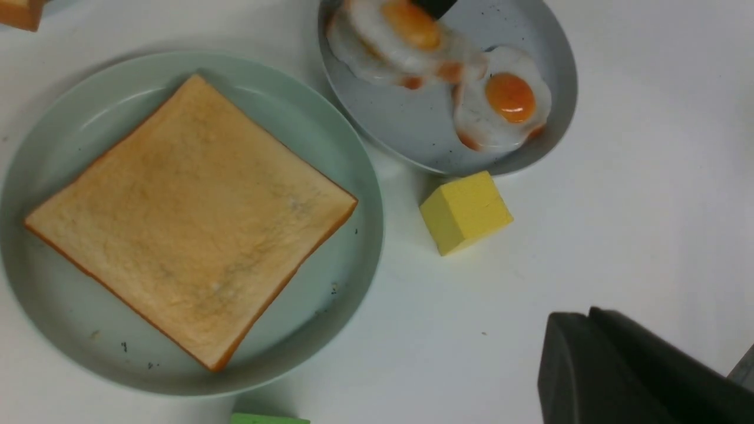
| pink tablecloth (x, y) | can't see any pink tablecloth |
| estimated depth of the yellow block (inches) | 11.8 |
